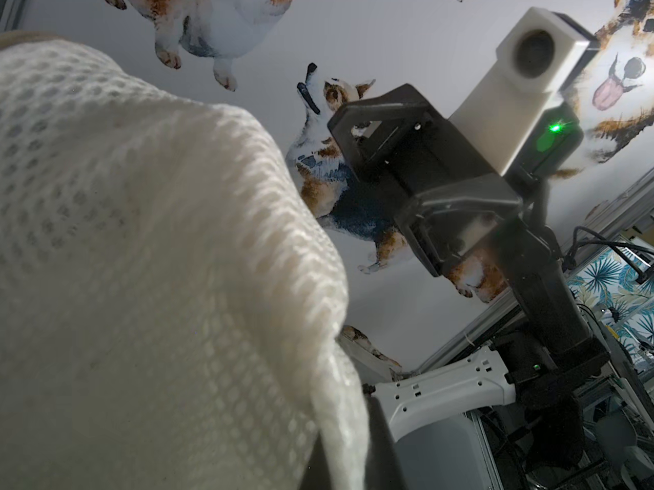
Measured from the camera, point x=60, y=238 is 11.4 centimetres away.
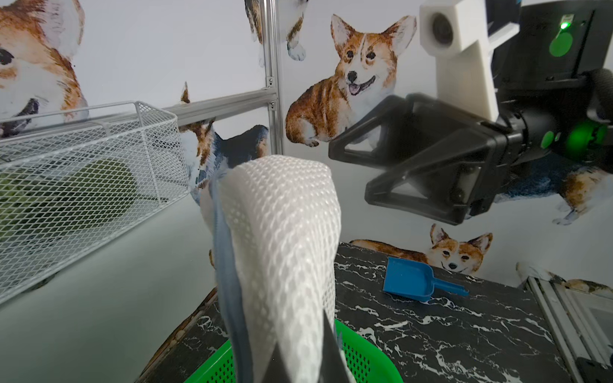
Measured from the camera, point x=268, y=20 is 65.9 centimetres away.
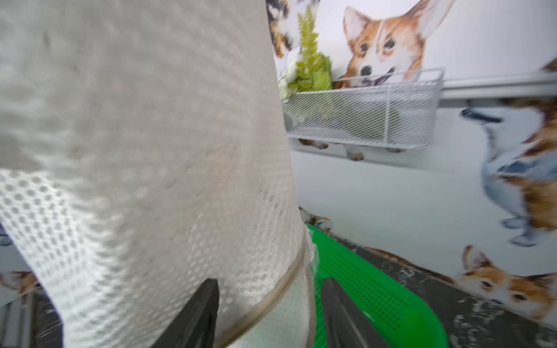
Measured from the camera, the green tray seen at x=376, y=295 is 40.6 centimetres away.
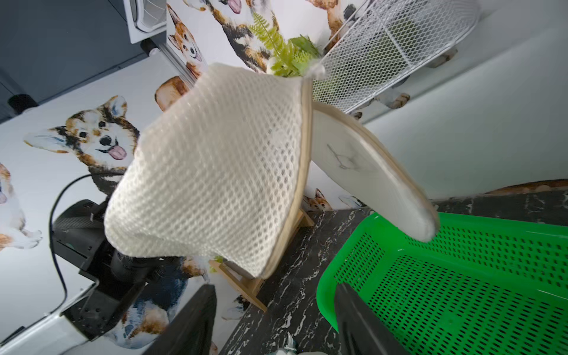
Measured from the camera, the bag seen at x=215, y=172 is 11.4 centimetres away.
